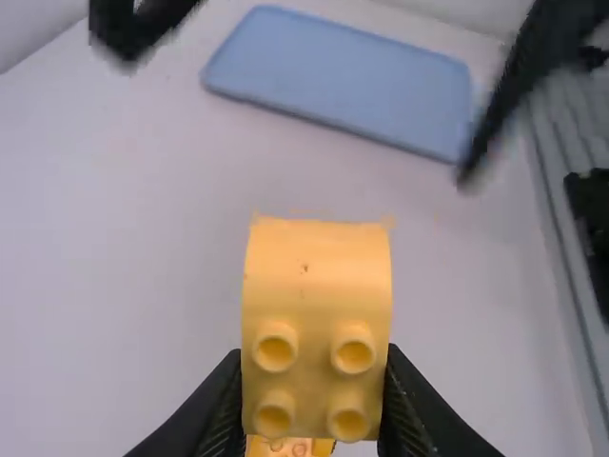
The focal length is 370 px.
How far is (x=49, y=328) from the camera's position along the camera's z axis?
277 millimetres

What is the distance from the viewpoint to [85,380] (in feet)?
0.858

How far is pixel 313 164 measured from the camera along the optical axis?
1.429 feet

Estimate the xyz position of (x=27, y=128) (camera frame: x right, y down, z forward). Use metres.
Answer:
(-0.301, -0.110, 0.387)

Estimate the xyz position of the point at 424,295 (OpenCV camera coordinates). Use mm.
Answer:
(108, 61, 359)

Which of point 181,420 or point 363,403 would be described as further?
point 363,403

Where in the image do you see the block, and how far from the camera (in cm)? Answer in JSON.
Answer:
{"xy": [317, 324], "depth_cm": 8.3}

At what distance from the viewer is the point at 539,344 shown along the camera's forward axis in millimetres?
351

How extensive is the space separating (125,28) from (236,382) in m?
0.100

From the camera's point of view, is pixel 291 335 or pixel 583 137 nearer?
pixel 291 335

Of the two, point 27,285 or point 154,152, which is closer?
point 27,285

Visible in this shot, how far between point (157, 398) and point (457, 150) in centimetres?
44.2

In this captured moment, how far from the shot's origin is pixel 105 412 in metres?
0.252

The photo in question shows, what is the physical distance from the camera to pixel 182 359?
0.282 metres

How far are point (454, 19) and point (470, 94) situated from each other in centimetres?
26.4

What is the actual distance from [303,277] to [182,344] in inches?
9.49

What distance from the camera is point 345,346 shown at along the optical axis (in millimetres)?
83

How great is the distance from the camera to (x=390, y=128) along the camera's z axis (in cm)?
49.6
